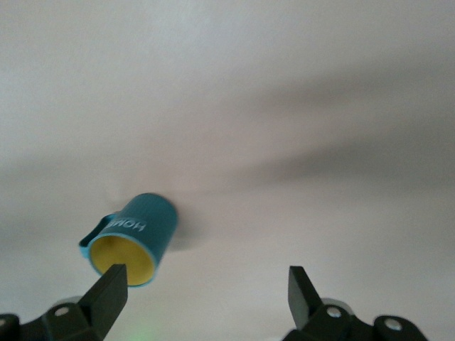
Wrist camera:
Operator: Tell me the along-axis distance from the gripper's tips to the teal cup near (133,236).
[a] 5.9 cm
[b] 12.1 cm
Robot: [b] 12.1 cm
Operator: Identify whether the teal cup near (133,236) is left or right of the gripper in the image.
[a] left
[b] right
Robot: [a] left
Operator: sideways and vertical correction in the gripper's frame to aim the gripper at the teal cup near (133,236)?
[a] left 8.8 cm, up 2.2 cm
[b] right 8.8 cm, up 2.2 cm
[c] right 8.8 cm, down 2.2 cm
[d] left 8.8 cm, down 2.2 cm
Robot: [d] left 8.8 cm, down 2.2 cm
